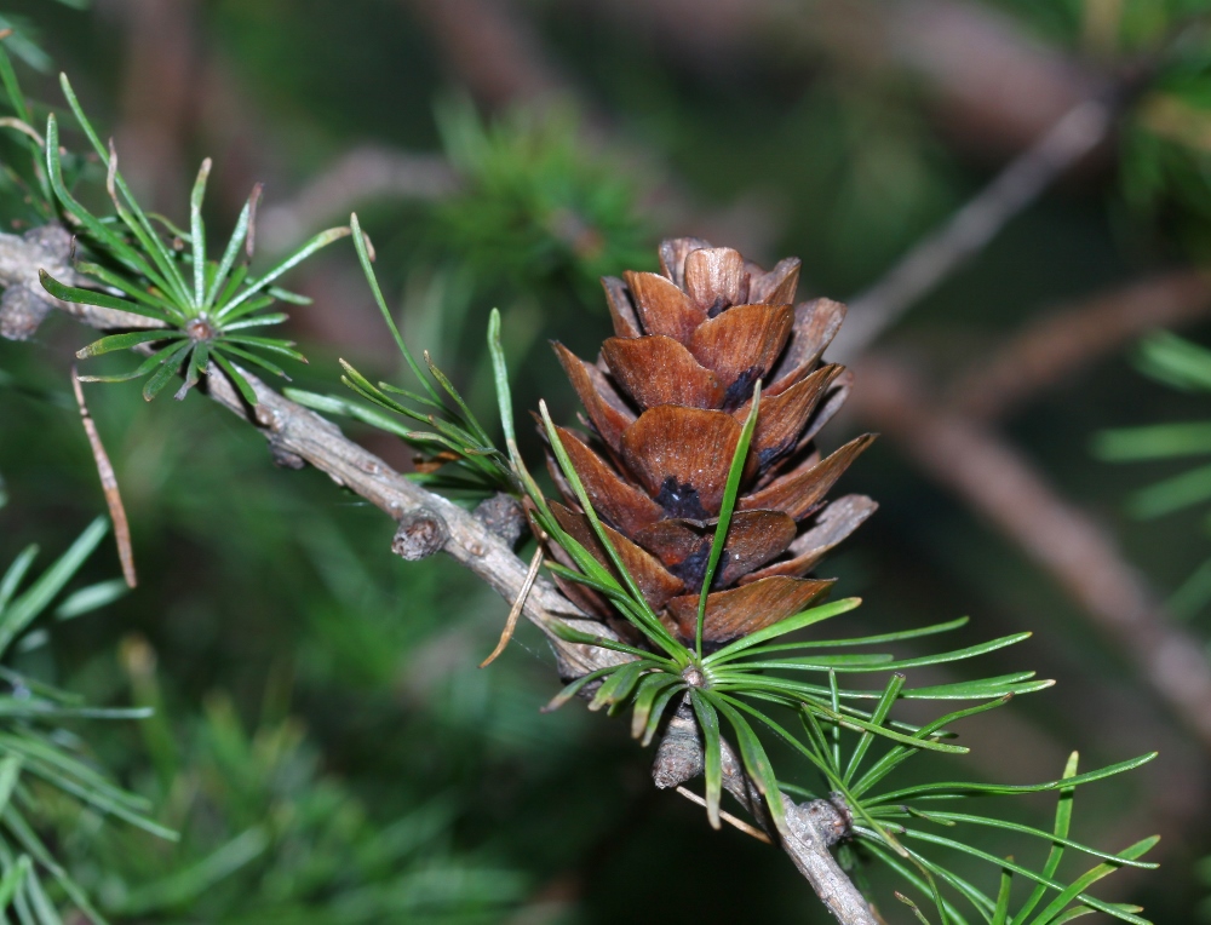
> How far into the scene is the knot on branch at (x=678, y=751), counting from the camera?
Somewhere near 9.6 centimetres.
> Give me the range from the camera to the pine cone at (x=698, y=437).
It's 9.6 centimetres away.
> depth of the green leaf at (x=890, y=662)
That's 9.5 centimetres.
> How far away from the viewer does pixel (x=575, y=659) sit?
Somewhere near 9.8 centimetres.
